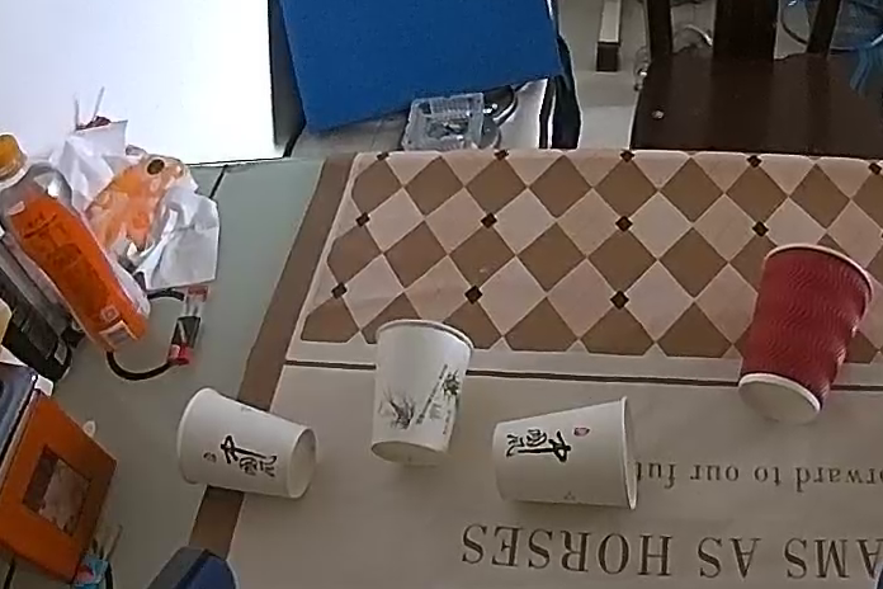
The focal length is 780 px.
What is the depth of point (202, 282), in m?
0.688
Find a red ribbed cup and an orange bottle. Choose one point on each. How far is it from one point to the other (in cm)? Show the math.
Red ribbed cup: at (803, 329), depth ≈ 53.1 cm
Orange bottle: at (65, 244), depth ≈ 53.8 cm
Difference in the image plane ≈ 57.1 cm
Depth difference = 53.8 - 53.1 = 0.7 cm
Distance = √(difference in the image plane² + depth difference²) = √(57.1² + 0.7²) = 57.1 cm
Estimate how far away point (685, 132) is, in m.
1.254
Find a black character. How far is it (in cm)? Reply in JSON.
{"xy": [561, 451], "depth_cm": 49.6}
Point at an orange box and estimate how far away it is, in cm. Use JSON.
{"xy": [47, 495], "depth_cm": 48.7}
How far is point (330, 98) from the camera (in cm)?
120.8
